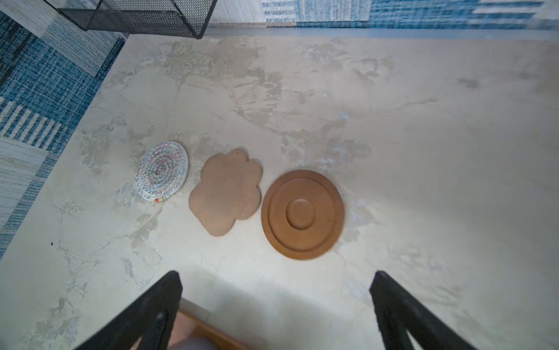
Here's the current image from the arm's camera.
Q: side-to-side offset of the dark brown wooden disc at pixel (303, 213) from fingertips
[metres] Answer in a sentence.
A: To line the gripper up with the dark brown wooden disc at pixel (303, 213), it needs to move 0.039 metres to the right.
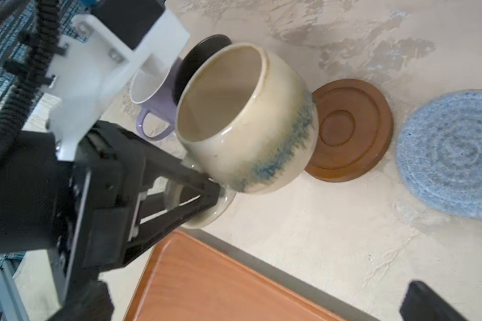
Q: side-to-side offset of the light blue woven coaster at pixel (477, 151) from fingertips
[metres] Answer in a sentence.
A: To line the gripper up with the light blue woven coaster at pixel (477, 151), it needs to move 0.181 metres to the right.
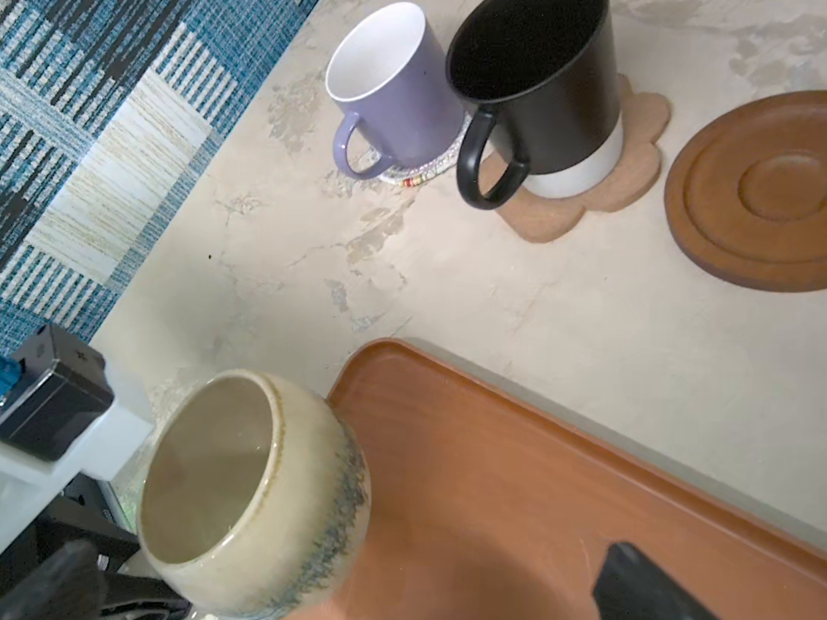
Q: side-to-side offset of the rounded beige cup at pixel (259, 496) from fingertips
[metres] Answer in a sentence.
A: To line the gripper up with the rounded beige cup at pixel (259, 496), it needs to move 0.033 metres to the left.
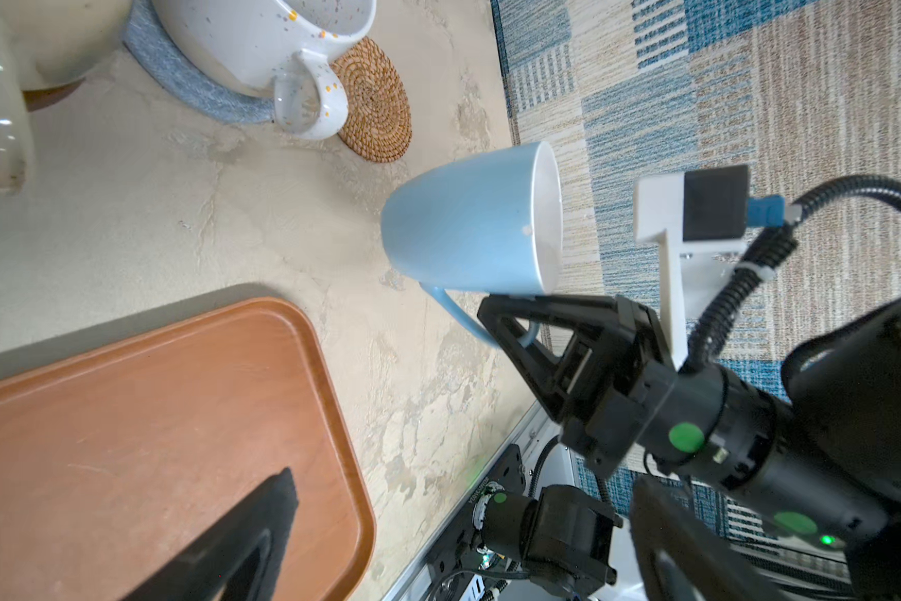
Q: side-to-side offset of the light blue mug at pixel (471, 222) from fingertips
[metres] Answer in a sentence.
A: To line the gripper up with the light blue mug at pixel (471, 222), it needs to move 0.008 metres to the right.
